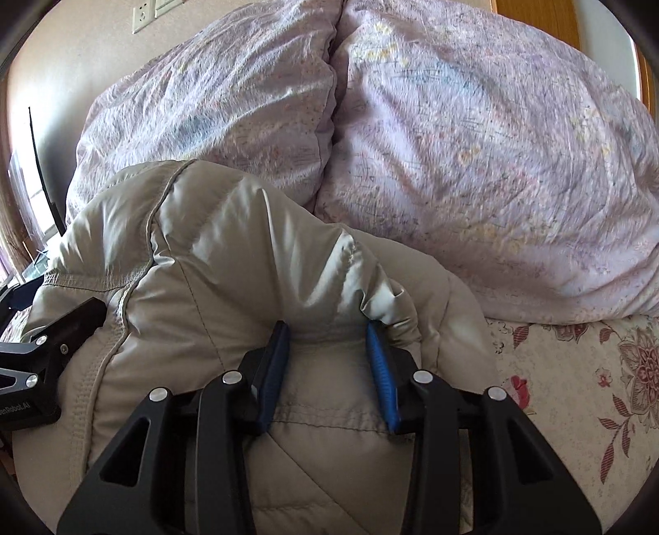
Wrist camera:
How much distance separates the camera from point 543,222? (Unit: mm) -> ~157 millimeters
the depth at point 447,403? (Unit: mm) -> ~62 millimeters
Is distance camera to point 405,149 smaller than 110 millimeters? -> no
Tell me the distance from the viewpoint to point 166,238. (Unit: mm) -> ~110 millimeters
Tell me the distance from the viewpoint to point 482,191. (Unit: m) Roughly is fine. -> ~0.17 meters
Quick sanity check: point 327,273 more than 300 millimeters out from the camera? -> no
